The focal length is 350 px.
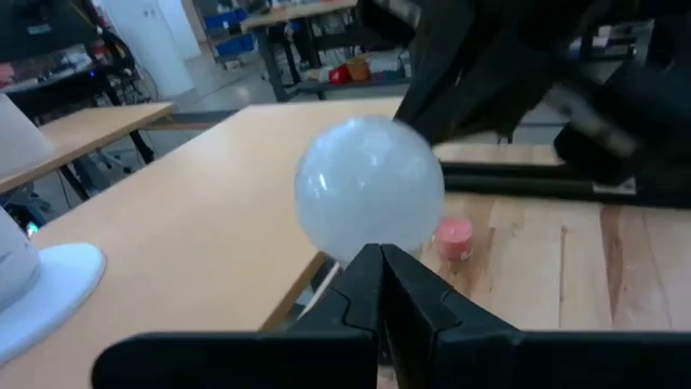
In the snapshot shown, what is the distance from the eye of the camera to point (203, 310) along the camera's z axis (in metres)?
0.47

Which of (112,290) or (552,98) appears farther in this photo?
(112,290)

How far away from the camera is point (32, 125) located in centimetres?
110.7

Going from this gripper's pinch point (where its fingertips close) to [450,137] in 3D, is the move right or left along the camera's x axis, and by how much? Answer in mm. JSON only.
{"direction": "right", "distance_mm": 43}

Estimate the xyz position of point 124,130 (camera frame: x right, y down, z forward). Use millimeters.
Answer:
(-808, -244, 1251)

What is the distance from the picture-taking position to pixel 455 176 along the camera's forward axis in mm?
599

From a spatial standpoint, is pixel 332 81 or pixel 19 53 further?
pixel 332 81

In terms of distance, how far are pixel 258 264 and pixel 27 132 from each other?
1.07m

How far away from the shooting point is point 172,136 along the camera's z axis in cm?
338.1

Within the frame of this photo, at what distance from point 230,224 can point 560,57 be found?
59.2 centimetres

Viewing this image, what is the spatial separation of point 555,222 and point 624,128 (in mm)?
367

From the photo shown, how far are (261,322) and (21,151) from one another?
1134 mm

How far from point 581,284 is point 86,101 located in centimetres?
256.6

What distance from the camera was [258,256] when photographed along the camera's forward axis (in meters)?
0.55

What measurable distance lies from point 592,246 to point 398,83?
212.7cm

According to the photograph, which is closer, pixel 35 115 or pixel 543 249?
pixel 543 249

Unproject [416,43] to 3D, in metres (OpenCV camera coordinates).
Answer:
(0.038, -0.087, 0.196)

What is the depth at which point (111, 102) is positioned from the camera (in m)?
2.23

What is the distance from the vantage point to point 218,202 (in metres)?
0.72

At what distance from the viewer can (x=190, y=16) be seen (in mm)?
5040

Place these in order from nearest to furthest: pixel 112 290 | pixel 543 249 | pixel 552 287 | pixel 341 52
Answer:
pixel 552 287 → pixel 543 249 → pixel 112 290 → pixel 341 52

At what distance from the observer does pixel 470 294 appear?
41.1cm

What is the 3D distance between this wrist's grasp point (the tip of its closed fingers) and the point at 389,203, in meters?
0.03

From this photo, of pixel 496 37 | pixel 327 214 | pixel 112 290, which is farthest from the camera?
pixel 112 290

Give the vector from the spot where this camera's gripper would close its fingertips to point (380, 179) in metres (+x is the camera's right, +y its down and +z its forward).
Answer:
(0.002, -0.026, 0.021)

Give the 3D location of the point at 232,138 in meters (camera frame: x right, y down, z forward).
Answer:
(-0.345, -0.175, 1.038)

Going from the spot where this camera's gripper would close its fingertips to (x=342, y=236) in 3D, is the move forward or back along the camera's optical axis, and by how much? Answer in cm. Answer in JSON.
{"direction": "forward", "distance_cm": 2.3}
